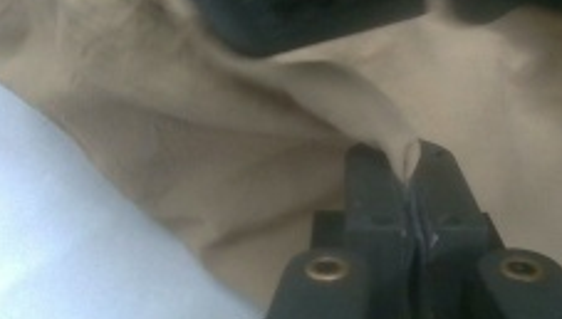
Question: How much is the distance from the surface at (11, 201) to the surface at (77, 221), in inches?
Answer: 0.8 inches

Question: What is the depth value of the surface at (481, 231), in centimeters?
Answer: 7.5 centimeters

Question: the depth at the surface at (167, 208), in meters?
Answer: 0.158 meters

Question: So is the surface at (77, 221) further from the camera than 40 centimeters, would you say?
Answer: no

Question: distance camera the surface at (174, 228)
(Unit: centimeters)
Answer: 16.4 centimeters

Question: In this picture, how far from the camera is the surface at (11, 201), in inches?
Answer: 6.6 inches

